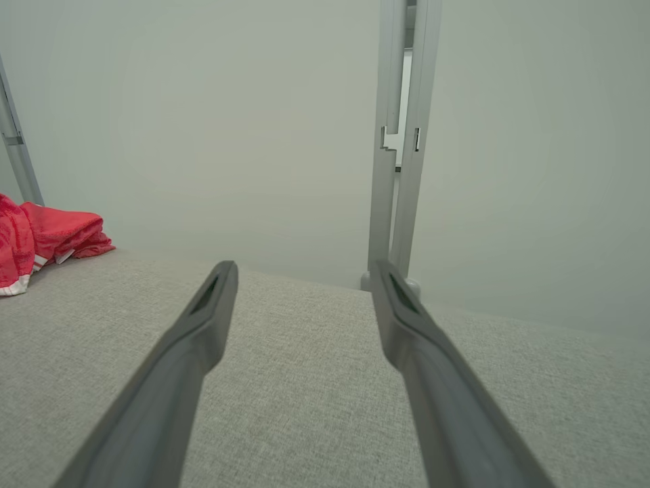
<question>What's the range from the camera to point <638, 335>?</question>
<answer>54 centimeters.</answer>
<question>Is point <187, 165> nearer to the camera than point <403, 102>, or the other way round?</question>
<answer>Point <403, 102>.</answer>
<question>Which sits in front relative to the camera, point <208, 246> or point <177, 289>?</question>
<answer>Point <177, 289>.</answer>
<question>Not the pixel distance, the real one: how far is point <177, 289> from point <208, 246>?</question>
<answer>46 centimeters.</answer>
